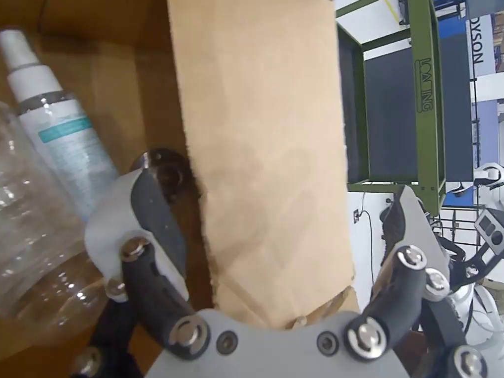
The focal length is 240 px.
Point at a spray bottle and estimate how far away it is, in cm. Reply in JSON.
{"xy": [55, 121], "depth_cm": 13.9}
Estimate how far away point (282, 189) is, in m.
0.166
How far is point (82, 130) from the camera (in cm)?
15.0
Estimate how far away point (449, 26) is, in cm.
387.9
